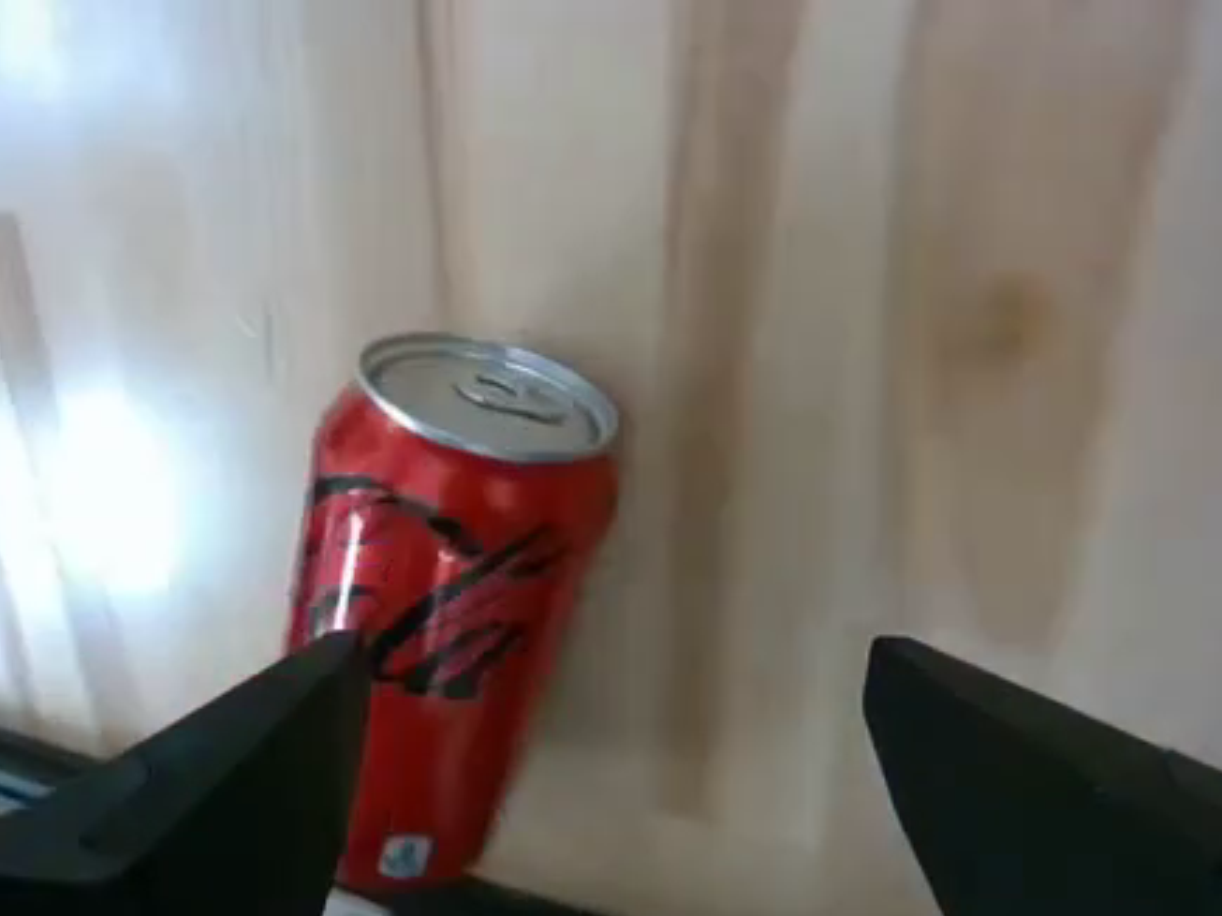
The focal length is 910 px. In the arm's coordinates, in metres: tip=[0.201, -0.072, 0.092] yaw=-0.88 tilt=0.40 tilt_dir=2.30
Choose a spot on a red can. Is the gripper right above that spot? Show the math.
Red can: pixel (445, 633)
Going straight down, the gripper lands at: (768, 442)
Gap right in the picture: about -0.043 m
Gap up in the picture: about -0.021 m
Picture right, in the arm's axes = (cos(yaw), sin(yaw)) = (cos(-0.88), sin(-0.88)) = (0.637, -0.771)
Picture up, in the arm's axes = (-sin(yaw), cos(yaw)) = (0.771, 0.637)
Move = gap right * picture right + gap up * picture up = -0.043 * (0.637, -0.771) + (-0.021) * (0.771, 0.637) = (-0.044, 0.020) m
Goal = tip + move = (0.201, -0.072) + (-0.044, 0.020) = (0.157, -0.052) m
Distance to move = sqrt((-0.044)^2 + 0.020^2) = 0.048 m
Lined up (within 0.02 m)? 0.048 >= 0.02, so no
